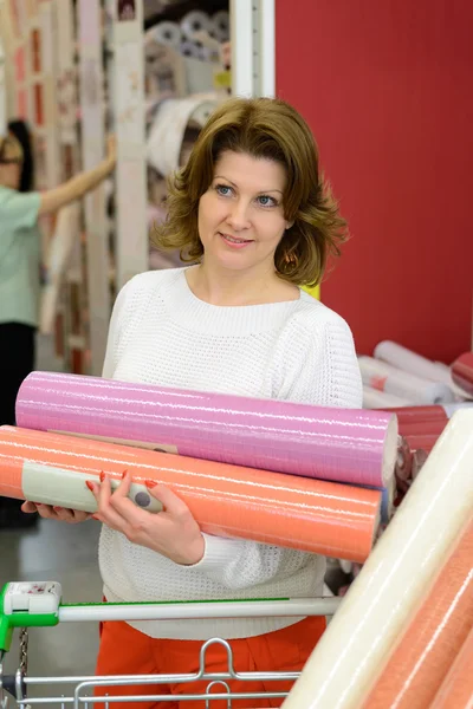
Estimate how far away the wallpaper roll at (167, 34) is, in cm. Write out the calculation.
Opposite edges: (150, 34), (180, 34)
Physical size ≈ 12.1 cm
Apparent size = 180 − 150 = 30 px
Focal length ≈ 930 px
Depth = focal length × physical size / apparent size = 930 × 12.1 / 30 = 375.1 cm
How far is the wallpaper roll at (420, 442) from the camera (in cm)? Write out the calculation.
Opposite edges: (405, 437), (440, 436)
Physical size ≈ 7.6 cm
Apparent size = √((440 − 405)² + (437 − 436)²) = 35 px
Depth = focal length × physical size / apparent size = 930 × 7.6 / 35 = 201.9 cm
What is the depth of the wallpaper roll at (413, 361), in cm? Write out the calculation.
Opposite edges: (376, 346), (452, 381)
Physical size ≈ 26.4 cm
Apparent size = √((452 − 376)² + (381 − 346)²) = 84 px
Depth = focal length × physical size / apparent size = 930 × 26.4 / 84 = 292.3 cm
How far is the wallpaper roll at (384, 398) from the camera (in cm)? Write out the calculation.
Opposite edges: (363, 388), (412, 405)
Physical size ≈ 15.0 cm
Apparent size = √((412 − 363)² + (405 − 388)²) = 52 px
Depth = focal length × physical size / apparent size = 930 × 15.0 / 52 = 268.3 cm
